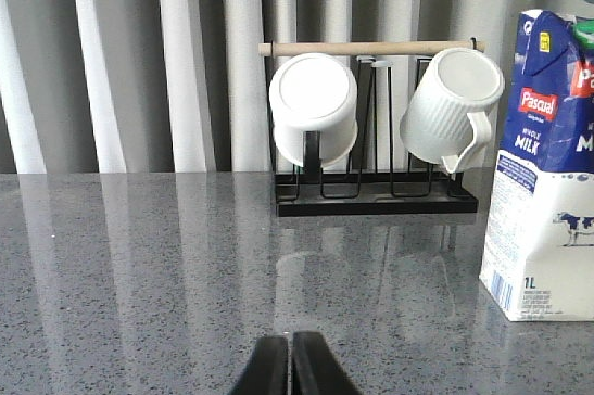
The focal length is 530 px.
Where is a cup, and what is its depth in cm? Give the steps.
Position in the image: (445, 129)
Edge pixels: (416, 89), (490, 124)
Size in the image = √((490 − 416)² + (124 − 89)²) = 82 px
Physical size ≈ 8.6 cm
Depth = focal length × physical size / size in the image = 530 × 8.6 / 82 = 55.6 cm
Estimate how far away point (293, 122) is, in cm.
50.9
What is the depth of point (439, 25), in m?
0.734
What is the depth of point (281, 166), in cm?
75.8
